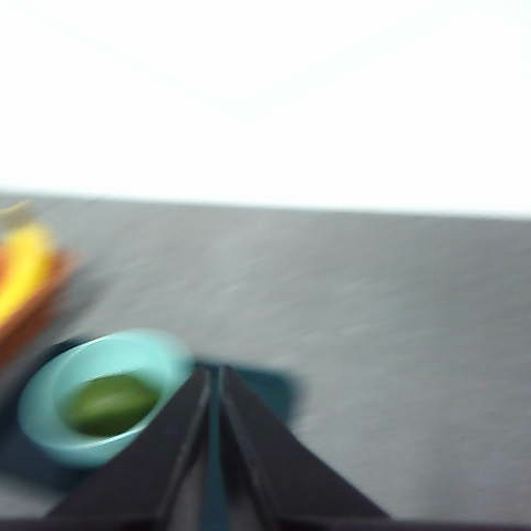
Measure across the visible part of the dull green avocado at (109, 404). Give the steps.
Physical size ≈ 6.5 cm
Endpoints: (74, 430), (142, 381)
Size in the image = √((142 - 74)² + (430 - 381)²) = 84 px
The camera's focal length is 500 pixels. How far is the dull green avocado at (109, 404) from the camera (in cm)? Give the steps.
Depth = focal length · physical size / size in the image = 500 · 6.5 / 84 = 38.7 cm
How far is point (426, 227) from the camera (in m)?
0.678
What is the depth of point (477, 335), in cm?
49.5
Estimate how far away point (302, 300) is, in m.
0.572
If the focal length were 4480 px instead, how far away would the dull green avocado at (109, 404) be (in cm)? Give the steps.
Depth = focal length · physical size / size in the image = 4480 · 6.5 / 84 = 346.7 cm
